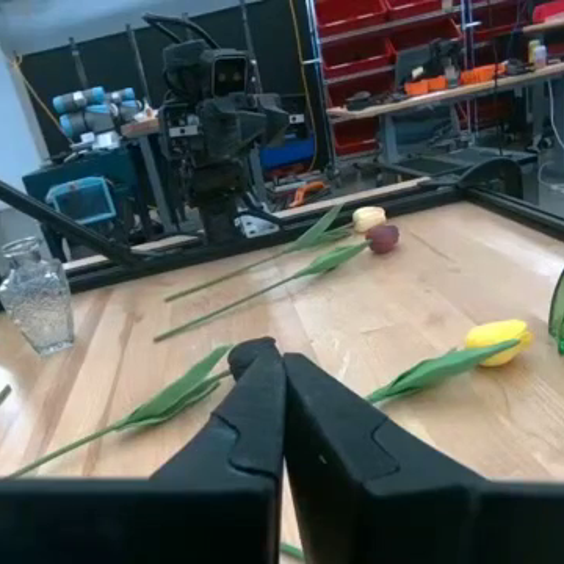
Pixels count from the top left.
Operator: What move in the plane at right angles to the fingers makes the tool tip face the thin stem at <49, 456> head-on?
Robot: left by 16.1cm, down by 21.2cm
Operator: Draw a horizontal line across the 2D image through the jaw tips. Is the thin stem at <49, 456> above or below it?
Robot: below
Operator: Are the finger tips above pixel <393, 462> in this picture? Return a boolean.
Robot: true
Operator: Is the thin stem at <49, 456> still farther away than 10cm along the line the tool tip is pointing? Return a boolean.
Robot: true
